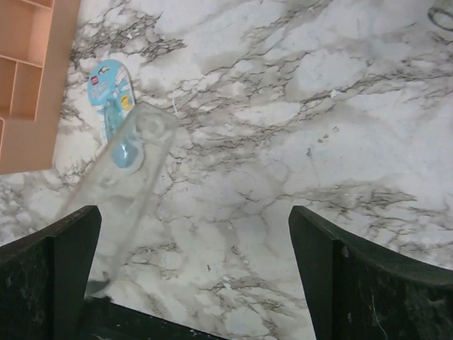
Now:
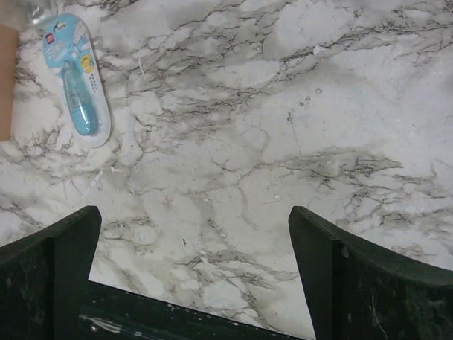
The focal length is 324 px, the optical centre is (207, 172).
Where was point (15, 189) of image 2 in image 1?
[51, 214]
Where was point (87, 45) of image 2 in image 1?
[127, 86]
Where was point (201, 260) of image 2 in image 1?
[224, 286]
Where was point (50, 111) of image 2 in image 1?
[89, 144]
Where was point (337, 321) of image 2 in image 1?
on the gripper
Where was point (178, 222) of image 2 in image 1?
[203, 249]
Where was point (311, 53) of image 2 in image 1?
[328, 96]
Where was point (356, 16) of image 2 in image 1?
[368, 65]
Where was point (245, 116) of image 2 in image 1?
[268, 151]
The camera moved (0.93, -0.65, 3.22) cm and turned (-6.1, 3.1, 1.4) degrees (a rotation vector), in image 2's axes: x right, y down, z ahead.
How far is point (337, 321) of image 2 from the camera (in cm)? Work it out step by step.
Same point in image 1: it moves with the camera, so can't triangulate
Estimated depth ≈ 9.7 cm
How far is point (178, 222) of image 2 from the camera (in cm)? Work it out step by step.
Same point in image 1: (203, 249)
Lens distortion: small
Without the rotation = (203, 249) rotated by (6.1, -3.1, -1.4) degrees = (187, 214)
Shift in x = 187 − 178 = 9 px, too small to triangulate
Estimated depth ≈ 39.7 cm
